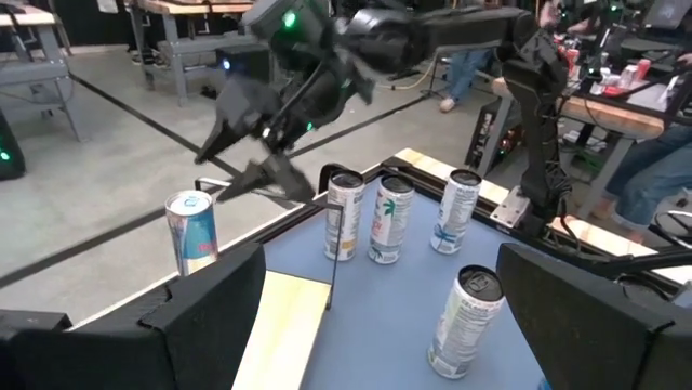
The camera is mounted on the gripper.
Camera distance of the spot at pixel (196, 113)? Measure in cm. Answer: I'd say 329.8 cm.
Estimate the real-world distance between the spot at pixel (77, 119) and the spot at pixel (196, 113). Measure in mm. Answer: Just about 937 mm.
